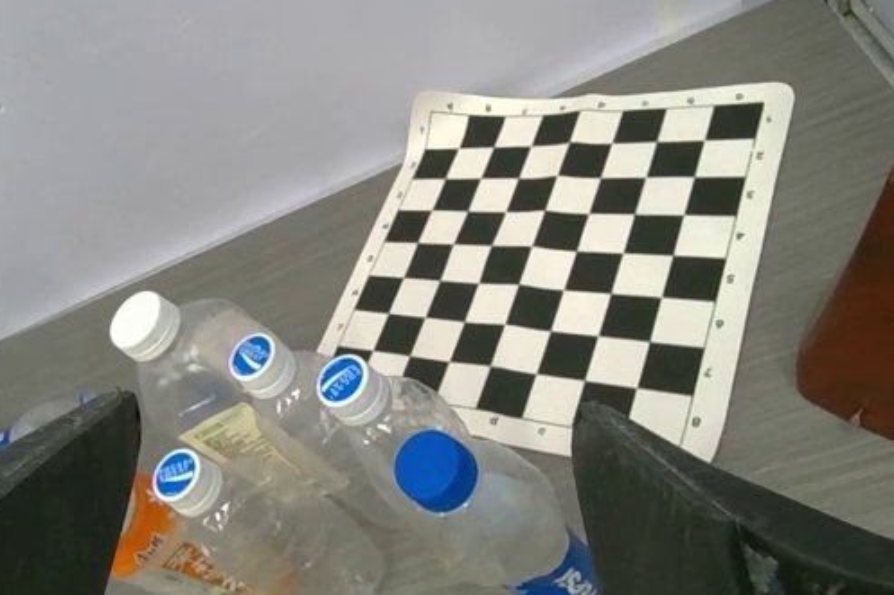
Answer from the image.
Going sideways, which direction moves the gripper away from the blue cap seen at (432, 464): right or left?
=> left
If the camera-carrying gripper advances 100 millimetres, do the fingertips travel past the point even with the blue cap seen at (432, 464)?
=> yes
